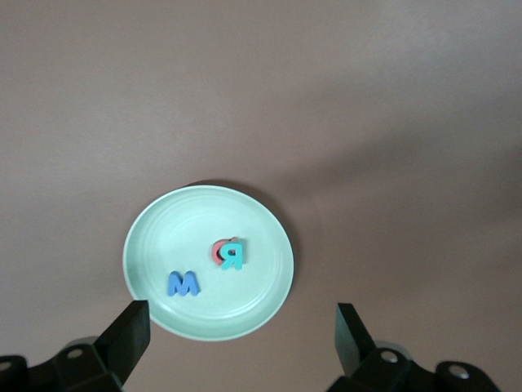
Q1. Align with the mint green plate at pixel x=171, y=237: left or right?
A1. left

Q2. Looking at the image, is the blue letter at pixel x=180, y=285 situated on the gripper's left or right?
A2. left

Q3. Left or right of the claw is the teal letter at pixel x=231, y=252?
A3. left

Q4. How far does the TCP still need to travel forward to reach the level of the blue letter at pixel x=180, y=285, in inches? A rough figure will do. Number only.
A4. 9

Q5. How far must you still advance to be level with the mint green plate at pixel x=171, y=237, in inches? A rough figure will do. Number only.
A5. 9

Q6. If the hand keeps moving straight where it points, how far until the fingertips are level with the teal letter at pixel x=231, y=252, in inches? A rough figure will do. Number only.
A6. 8

